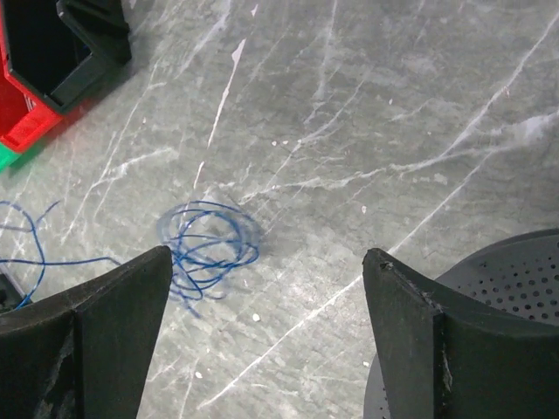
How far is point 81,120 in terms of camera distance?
47.6 centimetres

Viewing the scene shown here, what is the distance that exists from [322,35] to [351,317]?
0.689 feet

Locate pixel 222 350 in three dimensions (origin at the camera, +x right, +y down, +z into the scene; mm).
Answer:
(-52, 127, 342)

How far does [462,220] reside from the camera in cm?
23.1

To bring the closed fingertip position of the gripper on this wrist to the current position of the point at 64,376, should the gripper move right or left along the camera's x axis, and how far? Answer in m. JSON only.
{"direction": "left", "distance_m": 0.039}

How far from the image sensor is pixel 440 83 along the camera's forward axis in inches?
9.35

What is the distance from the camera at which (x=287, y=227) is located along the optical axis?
0.991 ft

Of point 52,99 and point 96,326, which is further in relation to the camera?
point 52,99

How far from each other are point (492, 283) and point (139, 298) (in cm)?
14.4

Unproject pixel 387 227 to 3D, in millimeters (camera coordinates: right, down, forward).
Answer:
(73, 12, 257)

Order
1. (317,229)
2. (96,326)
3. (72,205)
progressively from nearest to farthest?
(96,326) < (317,229) < (72,205)

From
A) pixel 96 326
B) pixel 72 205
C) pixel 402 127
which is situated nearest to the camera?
pixel 96 326

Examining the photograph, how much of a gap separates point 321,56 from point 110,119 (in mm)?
276

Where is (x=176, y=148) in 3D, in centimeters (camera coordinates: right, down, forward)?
(-10.2, -6.0, 37.6)

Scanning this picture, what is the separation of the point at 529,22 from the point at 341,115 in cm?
12.3

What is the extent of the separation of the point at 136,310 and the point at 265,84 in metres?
0.245

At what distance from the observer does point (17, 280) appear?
58.2 centimetres

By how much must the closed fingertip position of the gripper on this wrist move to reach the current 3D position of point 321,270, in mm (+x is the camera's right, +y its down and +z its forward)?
(37, 28, 136)

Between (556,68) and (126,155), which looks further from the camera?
(126,155)

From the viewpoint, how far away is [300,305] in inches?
11.64

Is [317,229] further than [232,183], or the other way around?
[232,183]

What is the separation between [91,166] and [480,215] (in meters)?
0.427

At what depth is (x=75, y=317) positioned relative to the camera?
0.081 meters

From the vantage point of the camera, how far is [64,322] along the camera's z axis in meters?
0.077

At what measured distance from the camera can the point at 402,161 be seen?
0.825ft

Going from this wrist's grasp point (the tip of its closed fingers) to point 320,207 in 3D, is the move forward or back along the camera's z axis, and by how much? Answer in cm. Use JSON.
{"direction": "forward", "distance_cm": 13.7}

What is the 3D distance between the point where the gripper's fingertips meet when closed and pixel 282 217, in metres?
0.156
